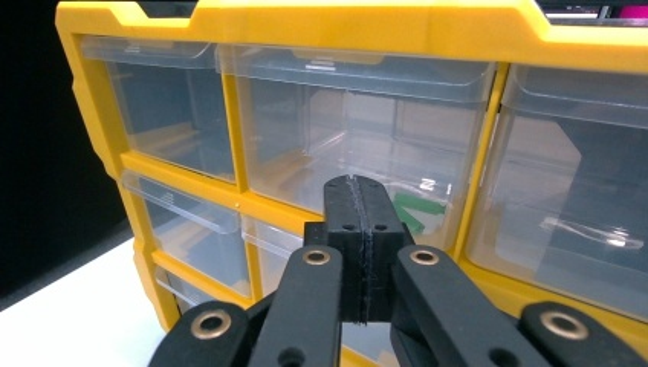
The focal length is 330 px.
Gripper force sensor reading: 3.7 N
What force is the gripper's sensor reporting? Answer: 3.7 N
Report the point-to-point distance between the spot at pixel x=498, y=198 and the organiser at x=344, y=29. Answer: 83 mm
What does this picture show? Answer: A black robotic gripper is in front of a yellow storage unit with clear plastic drawers, one of which has a green object visible in it.
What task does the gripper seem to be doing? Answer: It seems to be reaching toward the drawer unit, perhaps to open a drawer or get something from it.
